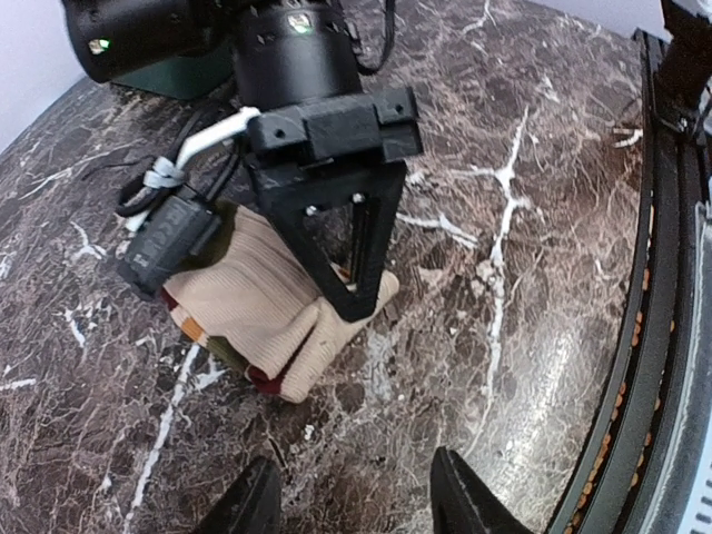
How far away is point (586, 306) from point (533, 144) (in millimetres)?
143

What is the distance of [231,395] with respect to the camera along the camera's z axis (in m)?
0.198

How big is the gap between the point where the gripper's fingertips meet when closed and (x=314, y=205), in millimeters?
104

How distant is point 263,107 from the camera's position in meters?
0.146

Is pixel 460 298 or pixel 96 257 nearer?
pixel 460 298

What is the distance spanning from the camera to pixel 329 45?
143 mm

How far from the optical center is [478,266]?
0.225m

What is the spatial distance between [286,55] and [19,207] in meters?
0.368

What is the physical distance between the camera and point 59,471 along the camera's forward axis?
175mm

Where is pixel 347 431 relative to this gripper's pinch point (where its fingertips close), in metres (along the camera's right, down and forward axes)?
(-0.002, 0.032, 0.094)

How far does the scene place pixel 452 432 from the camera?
0.179 meters

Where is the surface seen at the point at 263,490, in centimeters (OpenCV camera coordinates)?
(-1.8, 4.8, 7.2)

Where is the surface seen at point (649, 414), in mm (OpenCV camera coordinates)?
(179, 86, 166)

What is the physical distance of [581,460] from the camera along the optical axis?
0.162 m

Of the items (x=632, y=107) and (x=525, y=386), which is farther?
(x=632, y=107)

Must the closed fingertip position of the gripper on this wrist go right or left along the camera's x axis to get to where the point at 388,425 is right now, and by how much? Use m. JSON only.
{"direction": "right", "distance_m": 0.019}

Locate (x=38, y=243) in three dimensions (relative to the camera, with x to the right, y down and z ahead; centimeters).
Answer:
(-28.4, -2.4, 27.2)

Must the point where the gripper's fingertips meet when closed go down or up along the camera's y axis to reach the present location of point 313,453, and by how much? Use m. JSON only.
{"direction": "down", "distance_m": 0.043}

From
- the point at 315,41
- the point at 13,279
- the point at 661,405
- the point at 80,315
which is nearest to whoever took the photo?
the point at 315,41

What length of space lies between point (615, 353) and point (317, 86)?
219 mm

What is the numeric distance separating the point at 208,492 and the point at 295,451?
0.179 ft

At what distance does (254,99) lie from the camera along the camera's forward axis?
5.76 inches

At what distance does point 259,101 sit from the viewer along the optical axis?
145 millimetres

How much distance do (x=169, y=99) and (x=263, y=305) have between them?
0.283m

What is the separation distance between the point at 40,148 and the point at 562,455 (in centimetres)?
58.5

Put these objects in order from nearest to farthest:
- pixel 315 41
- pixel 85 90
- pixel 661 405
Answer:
pixel 315 41, pixel 661 405, pixel 85 90

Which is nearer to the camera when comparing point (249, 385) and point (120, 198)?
point (120, 198)
